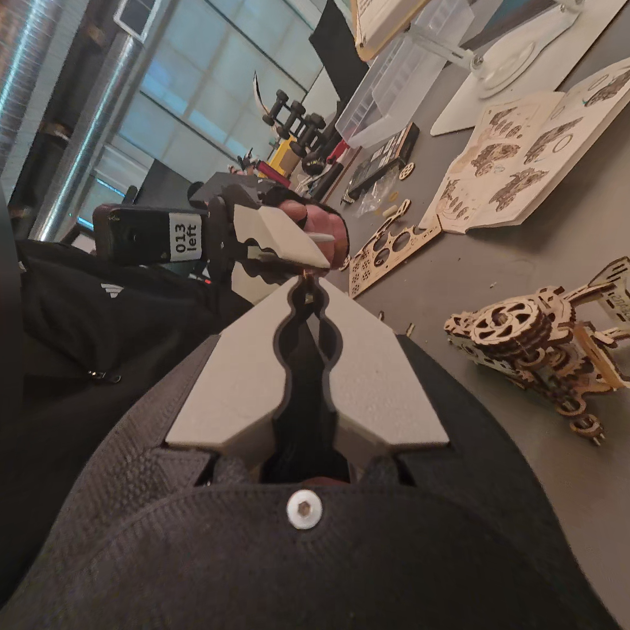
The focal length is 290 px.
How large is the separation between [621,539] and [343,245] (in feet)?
0.781

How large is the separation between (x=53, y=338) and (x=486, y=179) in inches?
18.14

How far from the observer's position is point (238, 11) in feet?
13.218

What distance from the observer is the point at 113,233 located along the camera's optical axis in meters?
0.201

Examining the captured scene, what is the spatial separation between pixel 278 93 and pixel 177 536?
1565 mm

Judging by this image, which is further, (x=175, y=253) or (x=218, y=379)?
(x=175, y=253)

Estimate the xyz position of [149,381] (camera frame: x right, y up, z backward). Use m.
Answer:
(-0.170, -0.067, -0.299)

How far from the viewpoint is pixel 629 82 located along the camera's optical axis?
0.732 ft

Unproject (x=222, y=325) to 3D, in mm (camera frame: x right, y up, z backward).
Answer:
(-129, -13, -404)

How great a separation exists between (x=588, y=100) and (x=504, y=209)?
11.2 centimetres

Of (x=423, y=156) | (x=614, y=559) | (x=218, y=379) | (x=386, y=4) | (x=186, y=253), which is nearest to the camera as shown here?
(x=218, y=379)

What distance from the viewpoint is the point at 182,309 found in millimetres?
383

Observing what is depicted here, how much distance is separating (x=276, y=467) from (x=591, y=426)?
0.888 ft

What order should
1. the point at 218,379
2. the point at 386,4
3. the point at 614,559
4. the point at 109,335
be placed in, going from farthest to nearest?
1. the point at 386,4
2. the point at 109,335
3. the point at 614,559
4. the point at 218,379

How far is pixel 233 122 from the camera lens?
4.604m

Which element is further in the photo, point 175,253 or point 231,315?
point 231,315

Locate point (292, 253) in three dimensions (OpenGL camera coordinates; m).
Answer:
(-0.012, 0.033, -0.156)

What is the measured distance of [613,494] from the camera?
0.151 metres

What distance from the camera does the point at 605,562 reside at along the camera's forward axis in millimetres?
143

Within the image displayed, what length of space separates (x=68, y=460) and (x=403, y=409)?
278mm

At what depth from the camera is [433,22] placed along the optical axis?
0.571 meters

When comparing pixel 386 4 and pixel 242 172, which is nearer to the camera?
pixel 386 4

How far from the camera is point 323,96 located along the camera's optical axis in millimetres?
4589
